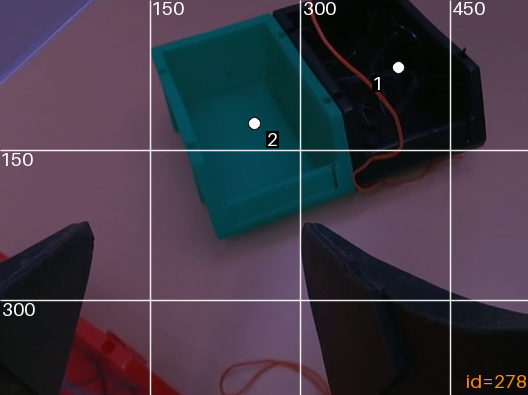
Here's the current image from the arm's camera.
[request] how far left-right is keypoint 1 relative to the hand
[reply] right by 0.184m
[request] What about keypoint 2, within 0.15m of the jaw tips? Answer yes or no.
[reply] no
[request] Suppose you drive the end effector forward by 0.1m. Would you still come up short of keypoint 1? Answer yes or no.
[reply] yes
